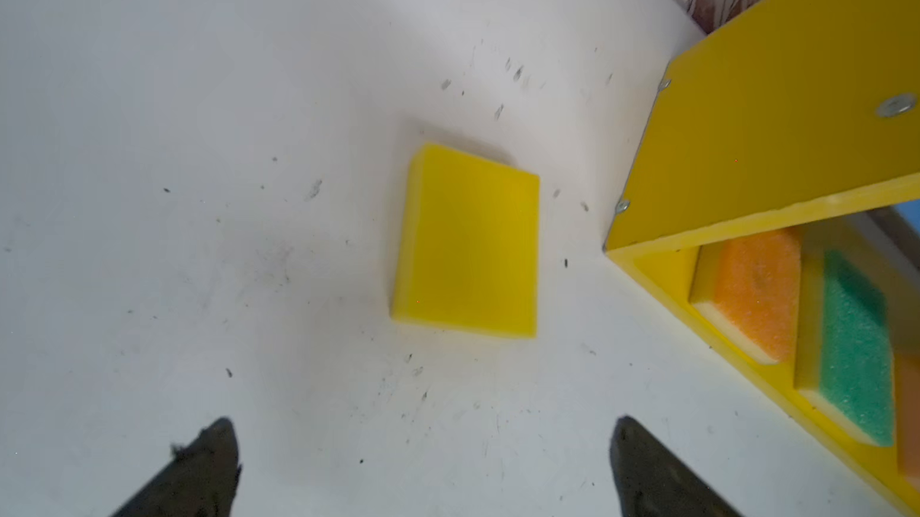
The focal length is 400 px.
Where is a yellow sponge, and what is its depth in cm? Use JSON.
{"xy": [465, 241], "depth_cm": 20.1}
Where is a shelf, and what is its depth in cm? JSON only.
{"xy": [816, 107], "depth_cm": 19.2}
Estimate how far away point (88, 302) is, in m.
0.158
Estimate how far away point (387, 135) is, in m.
0.230
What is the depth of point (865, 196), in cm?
15.4
